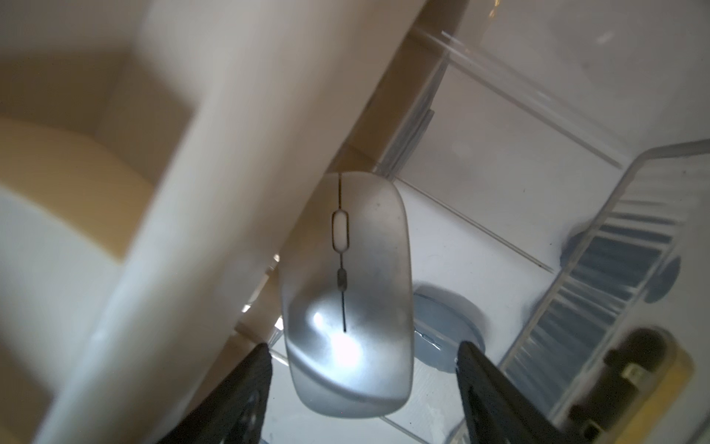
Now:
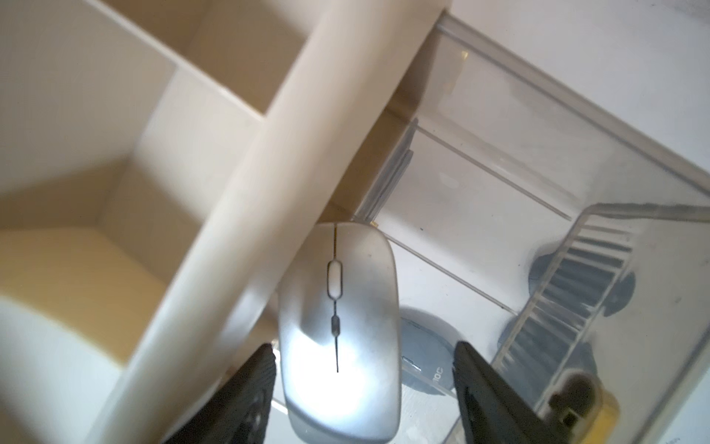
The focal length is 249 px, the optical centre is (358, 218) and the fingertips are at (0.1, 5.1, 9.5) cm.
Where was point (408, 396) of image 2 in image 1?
[422, 372]
